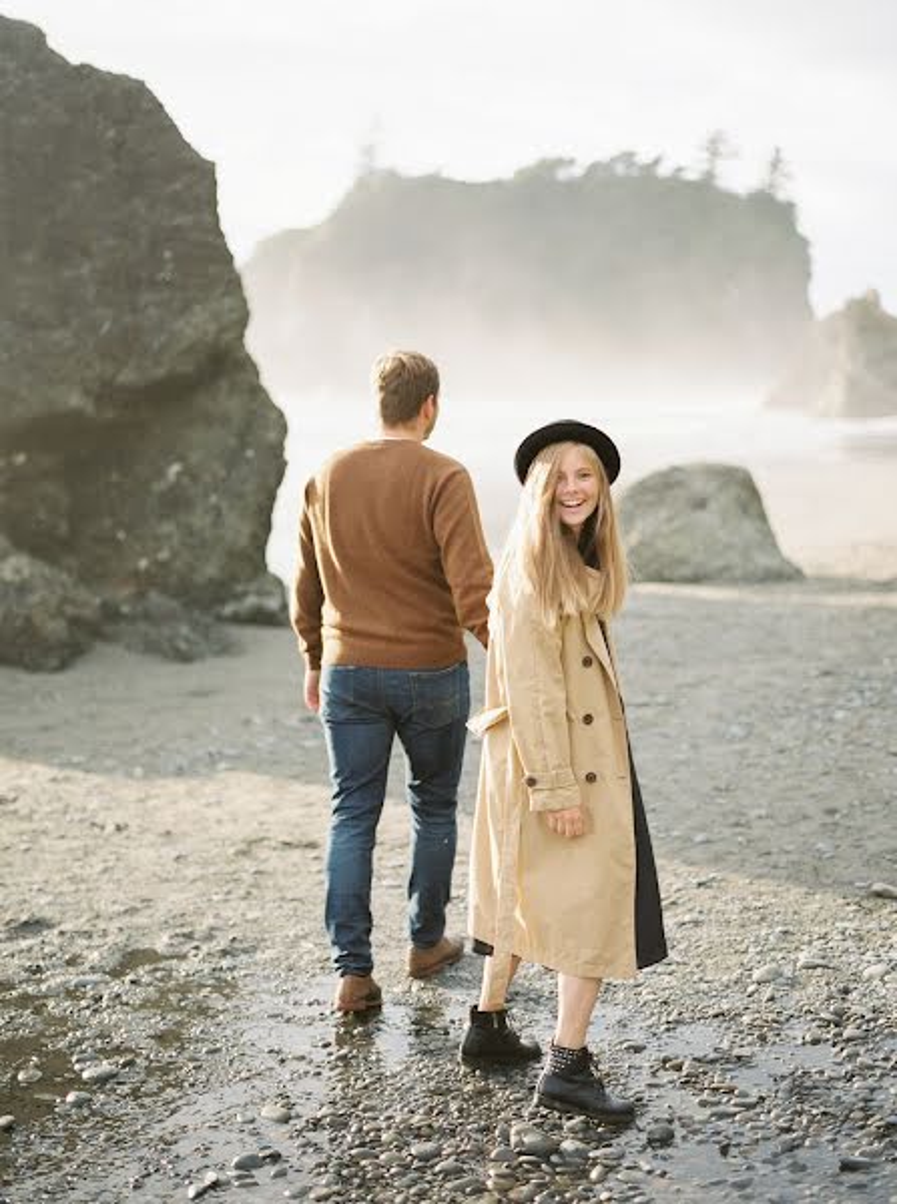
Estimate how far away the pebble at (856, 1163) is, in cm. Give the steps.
Edges: (838, 1164), (875, 1164)
Actual size ≈ 9.2 cm
Size in pixels = 875 - 838 = 37 px
Focal length ≈ 1450 px
Depth = focal length × actual size / size in pixels = 1450 × 9.2 / 37 = 360.5 cm
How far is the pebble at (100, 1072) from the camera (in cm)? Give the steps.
Edges: (81, 1078), (119, 1068)
Actual size ≈ 11.7 cm
Size in pixels = √((119 - 81)² + (1078 - 1068)²) = 39 px
Depth = focal length × actual size / size in pixels = 1450 × 11.7 / 39 = 435.0 cm
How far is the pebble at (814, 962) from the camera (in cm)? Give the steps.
Edges: (797, 965), (834, 965)
Actual size ≈ 13.2 cm
Size in pixels = 834 - 797 = 37 px
Depth = focal length × actual size / size in pixels = 1450 × 13.2 / 37 = 517.3 cm
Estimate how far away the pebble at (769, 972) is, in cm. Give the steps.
Edges: (752, 981), (781, 967)
Actual size ≈ 11.1 cm
Size in pixels = √((781 - 752)² + (981 - 967)²) = 32 px
Depth = focal length × actual size / size in pixels = 1450 × 11.1 / 32 = 503.0 cm
